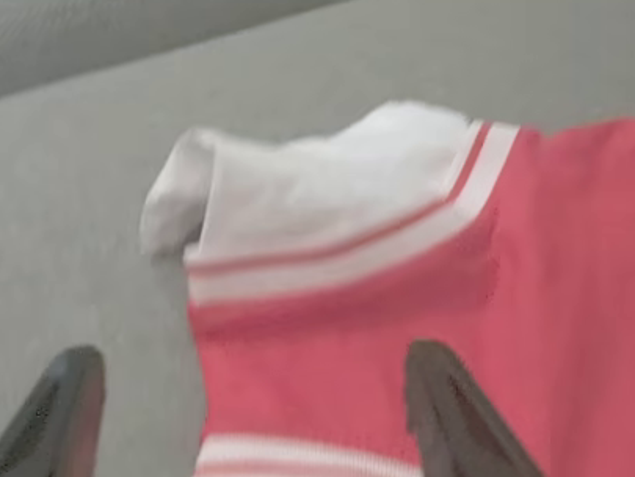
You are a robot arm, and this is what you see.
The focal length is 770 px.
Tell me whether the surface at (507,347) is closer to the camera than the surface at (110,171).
yep

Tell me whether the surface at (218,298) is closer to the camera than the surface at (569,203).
yep

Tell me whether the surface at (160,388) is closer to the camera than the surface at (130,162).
yep

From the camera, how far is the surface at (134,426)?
9.3 inches

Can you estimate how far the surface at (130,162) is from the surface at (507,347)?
6.6 inches

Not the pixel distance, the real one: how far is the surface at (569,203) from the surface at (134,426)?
7.0 inches

